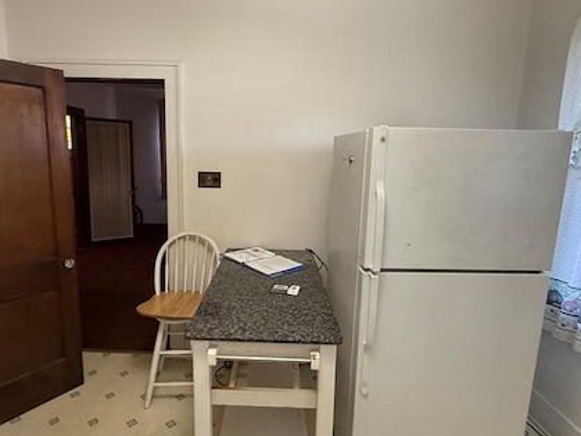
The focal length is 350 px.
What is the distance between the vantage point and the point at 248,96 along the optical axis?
2211mm

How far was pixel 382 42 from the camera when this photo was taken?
87.0 inches

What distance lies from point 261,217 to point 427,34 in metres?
1.56

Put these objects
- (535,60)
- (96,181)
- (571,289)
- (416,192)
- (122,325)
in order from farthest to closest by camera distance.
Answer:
(96,181), (122,325), (535,60), (571,289), (416,192)

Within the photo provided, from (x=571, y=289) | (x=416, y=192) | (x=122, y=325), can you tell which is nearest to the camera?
(x=416, y=192)

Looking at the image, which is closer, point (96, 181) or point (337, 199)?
point (337, 199)

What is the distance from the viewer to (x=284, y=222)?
2381 mm

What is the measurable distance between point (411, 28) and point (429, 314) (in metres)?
1.75

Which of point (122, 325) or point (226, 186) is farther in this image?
point (122, 325)

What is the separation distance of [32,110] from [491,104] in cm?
274

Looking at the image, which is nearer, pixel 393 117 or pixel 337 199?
pixel 337 199

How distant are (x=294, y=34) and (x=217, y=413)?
7.65 feet

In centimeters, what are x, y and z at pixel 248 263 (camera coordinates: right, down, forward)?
(-25, 26, 202)

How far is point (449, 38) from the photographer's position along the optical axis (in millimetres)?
2238

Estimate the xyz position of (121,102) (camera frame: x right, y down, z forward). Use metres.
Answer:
(-2.84, -1.93, 5.56)

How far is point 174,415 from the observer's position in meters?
1.96

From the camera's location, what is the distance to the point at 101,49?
210cm

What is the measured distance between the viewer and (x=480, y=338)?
1495 millimetres

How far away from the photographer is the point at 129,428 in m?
1.85

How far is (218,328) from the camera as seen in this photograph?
1.29 m

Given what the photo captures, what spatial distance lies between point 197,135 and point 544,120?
6.89ft

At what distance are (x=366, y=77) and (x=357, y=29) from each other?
29 centimetres

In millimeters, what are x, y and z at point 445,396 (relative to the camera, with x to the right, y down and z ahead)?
(642, 748, 1527)
